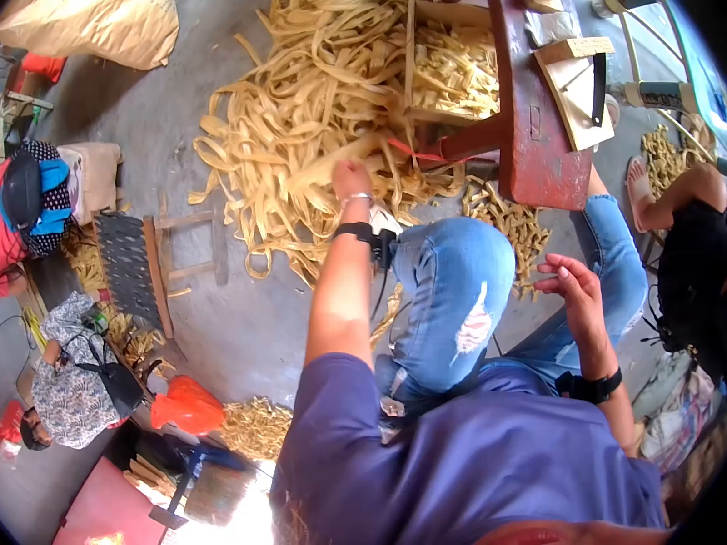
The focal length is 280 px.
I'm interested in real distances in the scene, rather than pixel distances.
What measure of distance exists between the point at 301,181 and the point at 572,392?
0.66 m

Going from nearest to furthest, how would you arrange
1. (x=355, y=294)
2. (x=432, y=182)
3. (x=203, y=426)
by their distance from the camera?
(x=355, y=294)
(x=432, y=182)
(x=203, y=426)

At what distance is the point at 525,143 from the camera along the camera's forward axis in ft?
0.74

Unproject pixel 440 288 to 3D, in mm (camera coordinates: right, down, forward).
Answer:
(81, 17, 285)

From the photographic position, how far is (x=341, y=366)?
26.4 centimetres

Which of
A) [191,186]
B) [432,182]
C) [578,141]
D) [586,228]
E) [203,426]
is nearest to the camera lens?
[578,141]

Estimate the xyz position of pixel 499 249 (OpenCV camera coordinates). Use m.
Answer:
(0.140, -0.023, 0.262)

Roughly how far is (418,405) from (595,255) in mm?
419

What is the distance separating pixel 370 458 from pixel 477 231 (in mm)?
231

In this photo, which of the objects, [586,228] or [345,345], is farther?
[586,228]

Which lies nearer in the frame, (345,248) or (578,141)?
(578,141)

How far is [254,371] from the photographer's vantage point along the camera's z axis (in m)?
1.06

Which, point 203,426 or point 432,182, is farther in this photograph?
point 203,426

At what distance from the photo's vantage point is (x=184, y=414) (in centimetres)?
101.2

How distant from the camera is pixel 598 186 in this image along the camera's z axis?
446mm

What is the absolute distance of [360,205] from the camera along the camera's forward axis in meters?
0.44

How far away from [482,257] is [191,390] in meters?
1.43

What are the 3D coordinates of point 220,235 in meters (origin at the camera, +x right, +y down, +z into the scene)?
(-0.434, -0.111, 0.765)

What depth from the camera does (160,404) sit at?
983mm

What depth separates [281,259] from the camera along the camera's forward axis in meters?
0.80

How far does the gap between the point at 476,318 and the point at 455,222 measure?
104 millimetres

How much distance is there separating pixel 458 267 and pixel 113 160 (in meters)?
1.04

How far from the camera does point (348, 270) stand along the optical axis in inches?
14.59
